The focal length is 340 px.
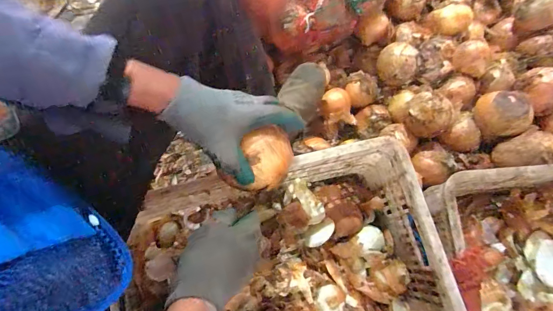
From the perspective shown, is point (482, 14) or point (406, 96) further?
point (482, 14)

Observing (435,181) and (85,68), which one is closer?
(85,68)

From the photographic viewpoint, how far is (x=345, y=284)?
62.1 cm

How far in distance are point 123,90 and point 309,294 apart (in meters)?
0.381

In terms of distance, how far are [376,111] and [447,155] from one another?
0.189 meters

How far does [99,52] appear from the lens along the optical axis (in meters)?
0.355

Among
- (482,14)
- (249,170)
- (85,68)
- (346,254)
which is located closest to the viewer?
(85,68)

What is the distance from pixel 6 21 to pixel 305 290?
0.480m

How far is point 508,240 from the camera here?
67.0cm

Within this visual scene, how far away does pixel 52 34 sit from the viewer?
0.334m

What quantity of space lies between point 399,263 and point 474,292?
0.134 meters

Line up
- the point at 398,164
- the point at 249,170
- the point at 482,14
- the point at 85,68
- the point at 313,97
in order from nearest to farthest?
the point at 85,68
the point at 249,170
the point at 398,164
the point at 313,97
the point at 482,14

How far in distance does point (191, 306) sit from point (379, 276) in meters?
0.415

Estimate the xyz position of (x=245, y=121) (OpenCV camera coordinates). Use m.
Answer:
(-0.041, -0.045, 0.446)

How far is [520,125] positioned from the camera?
0.659 m

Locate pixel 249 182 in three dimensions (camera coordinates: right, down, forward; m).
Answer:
(-0.036, 0.036, 0.452)

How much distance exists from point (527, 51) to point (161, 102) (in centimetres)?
83.9

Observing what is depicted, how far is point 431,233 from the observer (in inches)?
20.75

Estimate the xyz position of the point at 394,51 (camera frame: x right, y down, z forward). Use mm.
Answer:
(270, -238, 767)

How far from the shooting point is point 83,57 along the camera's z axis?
13.75 inches

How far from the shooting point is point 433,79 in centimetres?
74.7

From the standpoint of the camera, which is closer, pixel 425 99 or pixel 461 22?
pixel 425 99

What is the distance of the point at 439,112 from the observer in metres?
0.684
